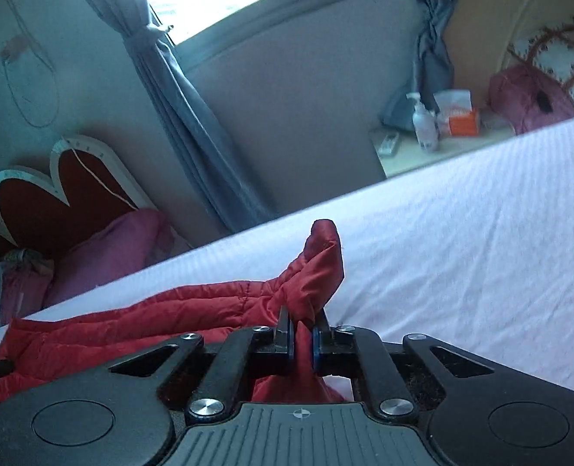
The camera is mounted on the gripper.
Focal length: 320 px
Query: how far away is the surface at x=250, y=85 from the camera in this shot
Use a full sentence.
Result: From the viewpoint of this photo, the surface at x=250, y=85 is 103.8 centimeters away.
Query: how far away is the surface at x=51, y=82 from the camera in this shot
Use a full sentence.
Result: From the viewpoint of this photo, the surface at x=51, y=82 is 96.1 centimeters away.
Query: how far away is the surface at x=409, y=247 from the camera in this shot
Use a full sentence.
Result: From the viewpoint of this photo, the surface at x=409, y=247 is 22.6 centimeters away.
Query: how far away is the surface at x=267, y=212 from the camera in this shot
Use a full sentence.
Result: From the viewpoint of this photo, the surface at x=267, y=212 is 123.6 centimeters away.
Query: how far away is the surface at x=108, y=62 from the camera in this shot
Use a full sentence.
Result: From the viewpoint of this photo, the surface at x=108, y=62 is 95.3 centimeters away.
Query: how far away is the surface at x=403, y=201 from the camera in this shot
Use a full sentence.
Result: From the viewpoint of this photo, the surface at x=403, y=201 is 26.4 centimeters away.
